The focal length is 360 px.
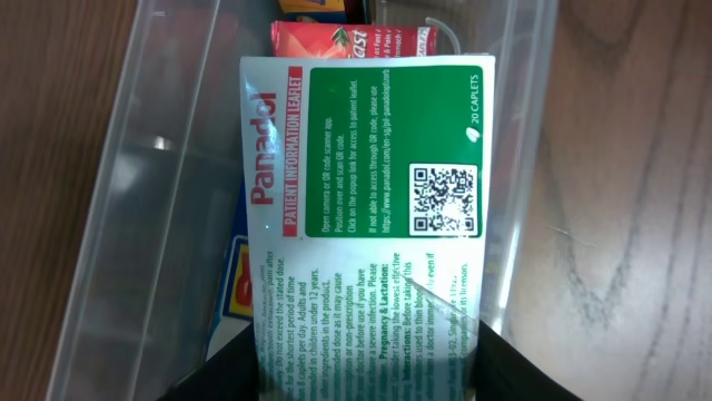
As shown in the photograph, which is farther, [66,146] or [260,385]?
[66,146]

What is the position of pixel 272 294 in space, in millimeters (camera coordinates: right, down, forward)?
(-17, 18, 70)

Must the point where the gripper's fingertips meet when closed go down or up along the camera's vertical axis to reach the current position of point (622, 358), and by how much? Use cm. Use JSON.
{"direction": "down", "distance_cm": 4.8}

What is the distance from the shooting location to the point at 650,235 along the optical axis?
19.0cm

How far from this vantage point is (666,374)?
0.18 meters

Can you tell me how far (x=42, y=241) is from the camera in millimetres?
221

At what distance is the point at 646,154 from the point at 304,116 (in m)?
0.21

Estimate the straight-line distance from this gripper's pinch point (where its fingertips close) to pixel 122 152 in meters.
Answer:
0.10

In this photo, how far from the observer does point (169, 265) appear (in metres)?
0.15

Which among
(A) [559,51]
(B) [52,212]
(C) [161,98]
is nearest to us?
(C) [161,98]

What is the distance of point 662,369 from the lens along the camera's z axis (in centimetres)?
18.4

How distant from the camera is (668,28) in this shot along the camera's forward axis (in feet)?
0.65

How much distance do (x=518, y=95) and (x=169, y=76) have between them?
176 millimetres

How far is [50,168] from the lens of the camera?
0.738ft

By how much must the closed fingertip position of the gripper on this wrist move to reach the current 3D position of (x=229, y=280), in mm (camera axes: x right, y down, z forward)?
(-62, 5, 81)

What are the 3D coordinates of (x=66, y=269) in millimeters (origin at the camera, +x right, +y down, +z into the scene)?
(-179, 42, 219)

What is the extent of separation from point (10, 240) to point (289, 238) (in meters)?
0.26

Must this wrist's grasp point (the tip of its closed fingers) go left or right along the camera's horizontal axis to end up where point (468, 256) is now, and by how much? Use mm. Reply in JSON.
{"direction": "right", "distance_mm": 22}

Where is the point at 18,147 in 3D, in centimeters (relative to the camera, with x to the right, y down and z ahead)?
(-21.7, -3.4, 22.8)

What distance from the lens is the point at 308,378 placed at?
70 mm

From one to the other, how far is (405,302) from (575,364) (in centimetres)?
17.2

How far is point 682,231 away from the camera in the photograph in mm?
189

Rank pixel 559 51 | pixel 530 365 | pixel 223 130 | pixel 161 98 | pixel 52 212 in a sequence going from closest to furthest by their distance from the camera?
pixel 530 365, pixel 161 98, pixel 223 130, pixel 559 51, pixel 52 212

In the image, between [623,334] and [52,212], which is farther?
[52,212]

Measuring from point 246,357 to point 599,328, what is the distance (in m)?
0.19

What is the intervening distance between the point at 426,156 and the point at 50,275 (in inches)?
10.15

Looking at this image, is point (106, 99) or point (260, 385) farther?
point (106, 99)
